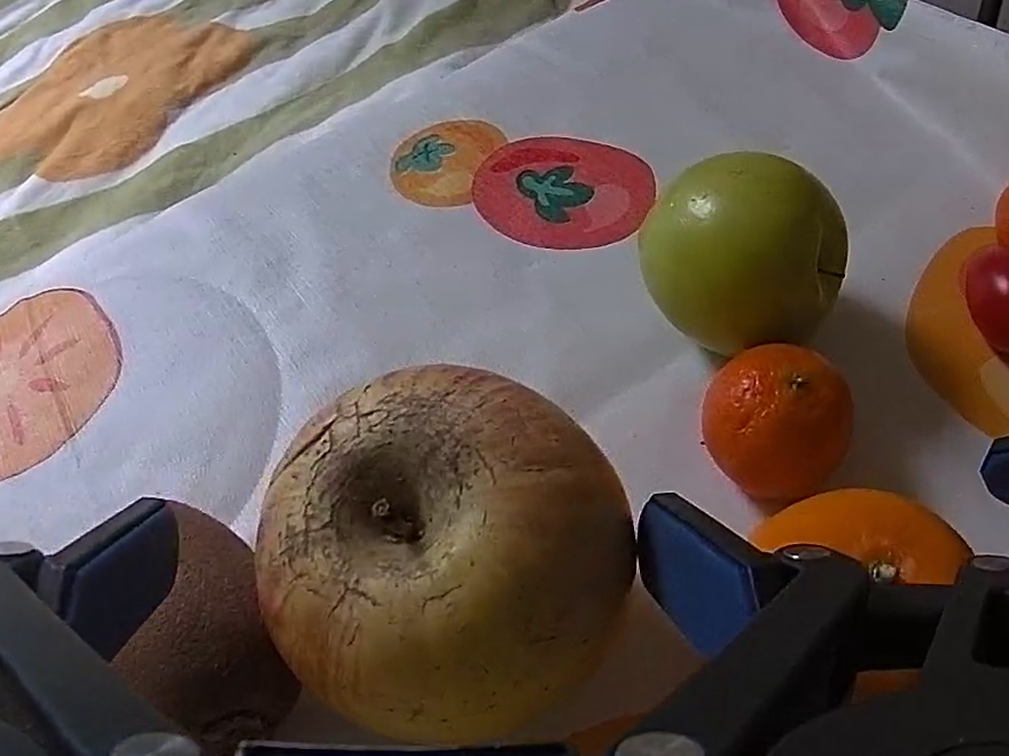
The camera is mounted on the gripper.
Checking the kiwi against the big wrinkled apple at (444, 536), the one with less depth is the big wrinkled apple.
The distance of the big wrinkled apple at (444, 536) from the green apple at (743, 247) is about 11.2 centimeters.
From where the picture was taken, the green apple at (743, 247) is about 19.4 centimeters away.
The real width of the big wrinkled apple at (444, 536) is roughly 6.2 centimeters.
